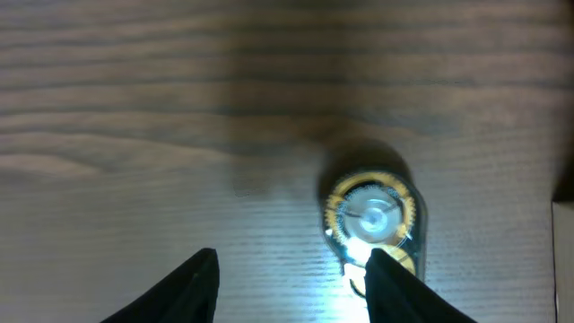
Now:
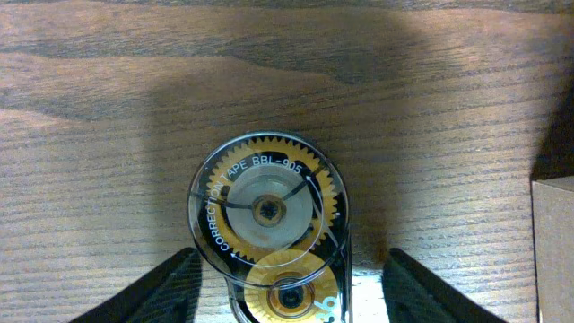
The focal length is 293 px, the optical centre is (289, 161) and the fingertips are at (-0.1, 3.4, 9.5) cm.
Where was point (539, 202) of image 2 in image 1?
[557, 218]
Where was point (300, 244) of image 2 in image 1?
[391, 241]
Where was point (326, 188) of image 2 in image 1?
[408, 208]
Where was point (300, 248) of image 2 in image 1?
[391, 244]
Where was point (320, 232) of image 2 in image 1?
[404, 235]
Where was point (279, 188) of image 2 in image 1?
[381, 205]
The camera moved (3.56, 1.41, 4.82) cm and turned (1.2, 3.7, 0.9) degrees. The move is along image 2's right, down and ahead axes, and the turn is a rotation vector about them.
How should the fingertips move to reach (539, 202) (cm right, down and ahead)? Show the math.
Same point in image 1: (557, 218)
Lens distortion: small
Corrected for the turn = (557, 218) rotated by (-1.2, -3.7, -0.9) degrees = (526, 217)
Disparity in y = 217 - 202 = 15 px
Pixels from centre = 217 - 161 = 56 px
Depth = (focal length × move down - pixels from centre × move ahead) / disparity = (293 × 1.41 - 56 × 4.82) / 15 = (413.13 - 269.92) / 15 = 143.21 / 15 = 9.5 cm
Right of the camera ≈ 8.3 cm
Down from the camera ≈ 1.3 cm
Offset = (right, down, depth) - fingertips = (8.3, 1.3, 9.5) - (-0.1, 3.4, 9.5) = (8.4, -2.1, 0.0) cm
Between the fingers? no
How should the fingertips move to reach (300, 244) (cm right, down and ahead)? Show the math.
Same point in image 1: (391, 241)
Lens distortion: small
Corrected for the turn = (391, 241) rotated by (-1.2, -3.7, -0.9) degrees = (372, 244)
Disparity in x = 372 - 300 = 72 px
Pixels from centre = 372 - 289 = 83 px
Depth = (focal length × move right - pixels from centre × move ahead) / disparity = (293 × 3.56 - 83 × 4.82) / 72 = (1043.08 - 400.06) / 72 = 643.02 / 72 = 8.9 cm
Right of the camera = (x - centre x) × depth / focal length = (300 - 289) × 8.9 / 293 = 0.3 cm
Down from the camera = (y - centre y) × depth / focal length = (244 - 161) × 8.9 / 293 = 2.5 cm
Offset = (right, down, depth) - fingertips = (0.3, 2.5, 8.9) - (-0.1, 3.4, 9.5) = (0.4, -0.9, -0.6) cm
Between the fingers? maybe
